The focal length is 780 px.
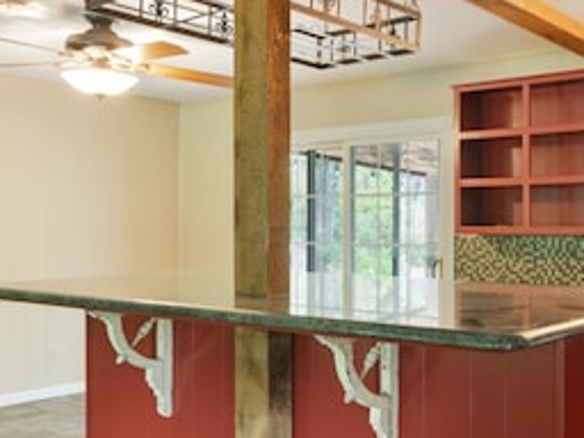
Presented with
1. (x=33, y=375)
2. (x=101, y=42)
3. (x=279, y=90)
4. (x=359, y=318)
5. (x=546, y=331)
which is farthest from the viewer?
(x=33, y=375)

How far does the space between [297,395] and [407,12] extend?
5.51 ft

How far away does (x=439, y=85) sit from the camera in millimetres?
5170

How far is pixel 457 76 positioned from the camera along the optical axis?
5.06 metres

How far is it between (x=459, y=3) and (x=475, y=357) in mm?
2461

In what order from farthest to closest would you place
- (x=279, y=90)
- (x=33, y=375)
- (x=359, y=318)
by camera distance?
1. (x=33, y=375)
2. (x=279, y=90)
3. (x=359, y=318)

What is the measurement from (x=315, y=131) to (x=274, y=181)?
140 inches

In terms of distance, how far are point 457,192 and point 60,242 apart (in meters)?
3.16

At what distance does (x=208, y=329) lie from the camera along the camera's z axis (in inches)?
101

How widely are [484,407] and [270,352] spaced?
68cm

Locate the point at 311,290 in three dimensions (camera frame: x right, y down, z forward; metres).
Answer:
(0.06, 0.22, 2.36)

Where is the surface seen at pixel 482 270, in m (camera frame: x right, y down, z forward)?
(1.21, 0.32, 4.80)

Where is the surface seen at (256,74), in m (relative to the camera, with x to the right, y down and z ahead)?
(-0.09, -0.42, 2.41)

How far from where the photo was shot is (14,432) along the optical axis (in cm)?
516

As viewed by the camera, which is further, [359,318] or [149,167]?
[149,167]

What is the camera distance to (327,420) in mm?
2206

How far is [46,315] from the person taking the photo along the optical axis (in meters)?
6.22

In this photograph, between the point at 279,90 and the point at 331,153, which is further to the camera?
the point at 331,153

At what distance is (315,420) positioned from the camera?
2234 millimetres

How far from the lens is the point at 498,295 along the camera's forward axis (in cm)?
219

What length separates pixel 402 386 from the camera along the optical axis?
78.5 inches

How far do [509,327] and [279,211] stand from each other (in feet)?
3.64
